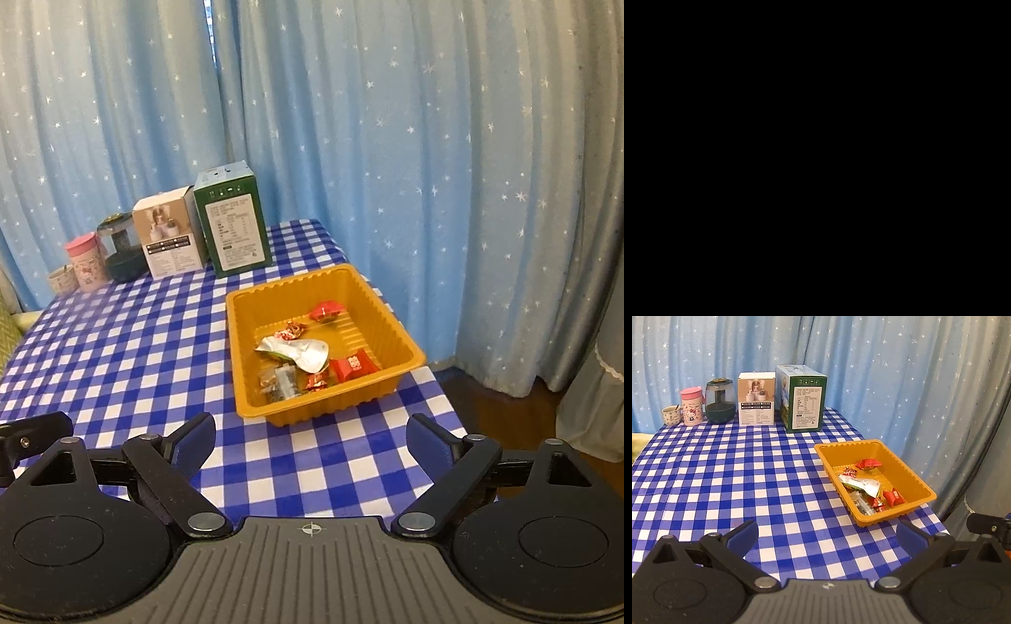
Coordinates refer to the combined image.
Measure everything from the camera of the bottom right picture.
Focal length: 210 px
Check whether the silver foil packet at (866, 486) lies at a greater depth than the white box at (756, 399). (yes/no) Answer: No.
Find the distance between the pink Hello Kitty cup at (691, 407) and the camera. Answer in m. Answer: 0.668
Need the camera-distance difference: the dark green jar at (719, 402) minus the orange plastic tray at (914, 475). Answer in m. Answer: 0.227
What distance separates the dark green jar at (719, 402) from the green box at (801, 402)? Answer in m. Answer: 0.333
